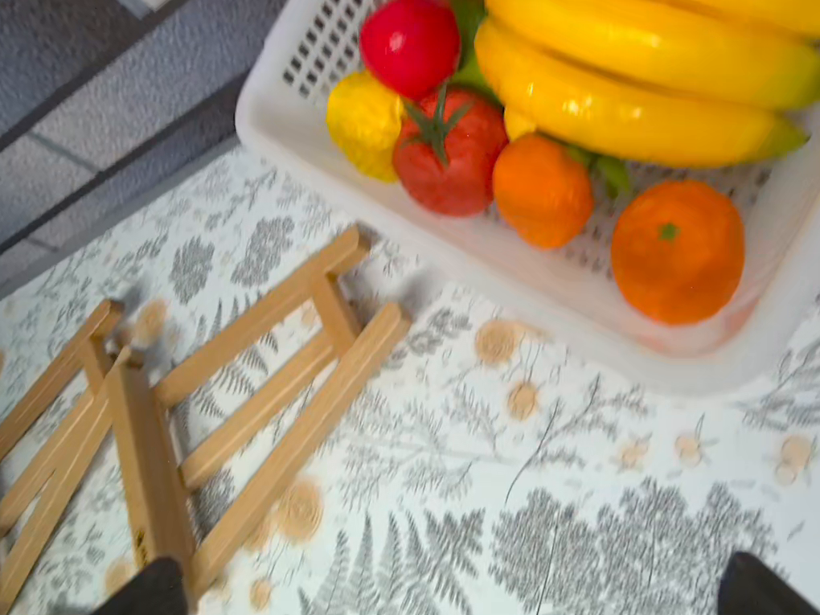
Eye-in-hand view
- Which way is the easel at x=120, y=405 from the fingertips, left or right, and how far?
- Just about 258 millimetres left.
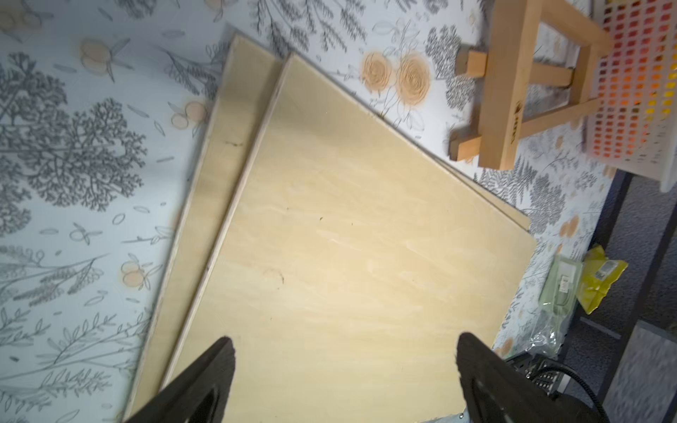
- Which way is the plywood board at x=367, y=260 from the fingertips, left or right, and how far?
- Just about 26 millimetres right.
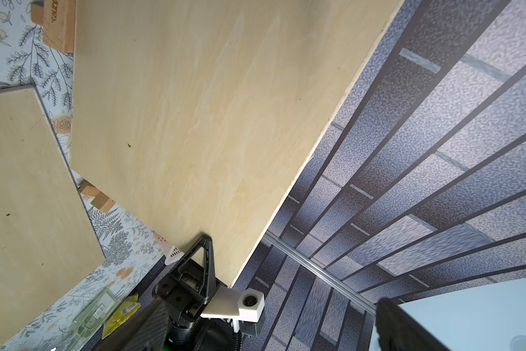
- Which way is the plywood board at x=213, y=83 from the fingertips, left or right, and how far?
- Just about 54 millimetres left.
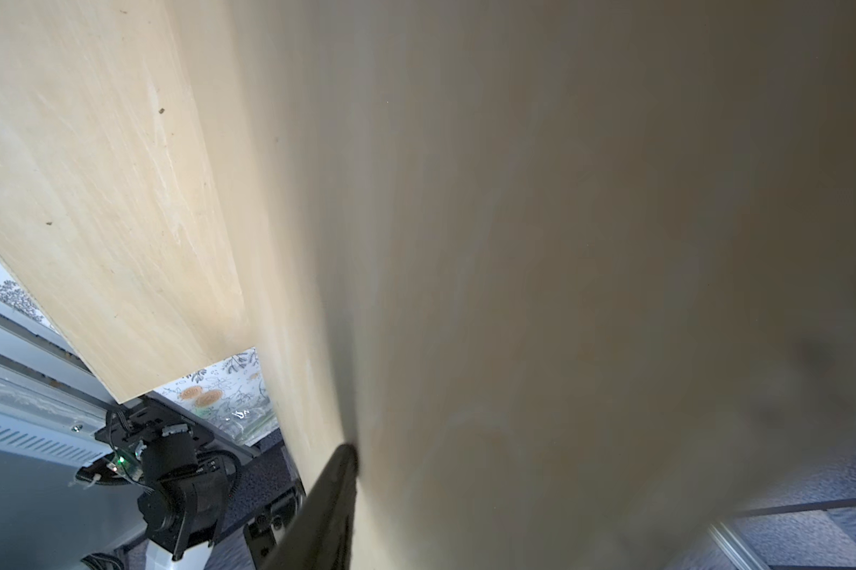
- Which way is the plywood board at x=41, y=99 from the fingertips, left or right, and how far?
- Just about 224 millimetres left.
